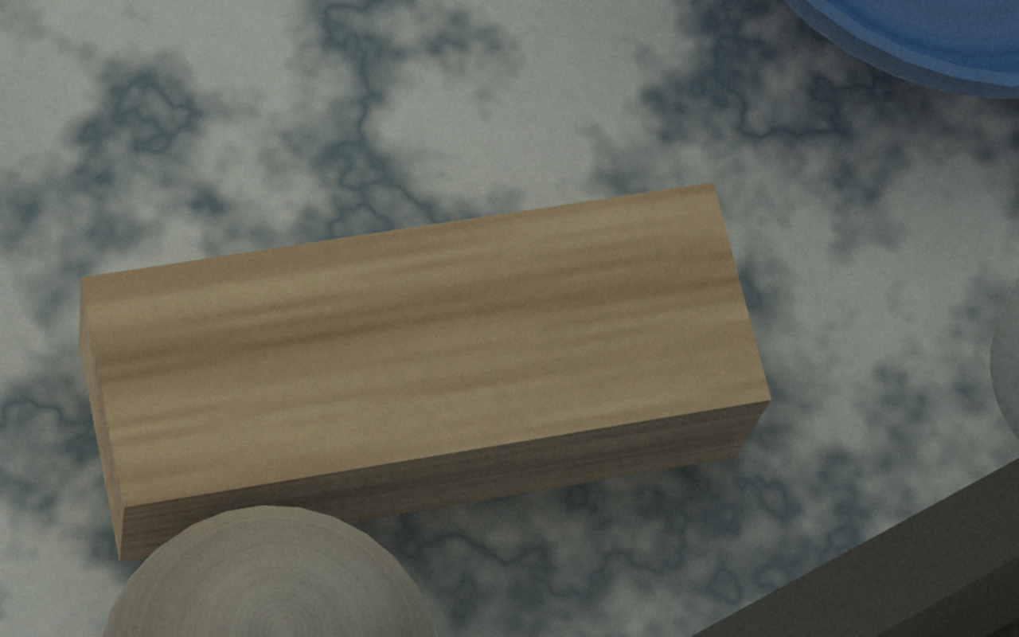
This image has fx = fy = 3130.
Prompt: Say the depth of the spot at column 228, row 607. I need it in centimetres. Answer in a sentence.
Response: Along the camera's viewing axis, the spot at column 228, row 607 is 57.5 cm out.

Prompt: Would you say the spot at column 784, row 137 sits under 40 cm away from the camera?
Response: no

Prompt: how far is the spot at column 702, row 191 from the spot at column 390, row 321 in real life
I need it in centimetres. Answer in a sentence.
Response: As the crow flies, the spot at column 390, row 321 to the spot at column 702, row 191 is 7.3 cm.

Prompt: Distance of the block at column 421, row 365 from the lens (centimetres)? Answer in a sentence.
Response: The block at column 421, row 365 lies at roughly 63.0 cm from the camera.

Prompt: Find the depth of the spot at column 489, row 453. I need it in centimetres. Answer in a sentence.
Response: The range from the camera to the spot at column 489, row 453 is 63.0 cm.

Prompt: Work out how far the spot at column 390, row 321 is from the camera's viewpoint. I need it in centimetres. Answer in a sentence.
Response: In this image, the depth of the spot at column 390, row 321 is roughly 63.3 cm.

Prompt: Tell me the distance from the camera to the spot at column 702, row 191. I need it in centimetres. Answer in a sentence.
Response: The spot at column 702, row 191 sits 65.3 cm from the camera.

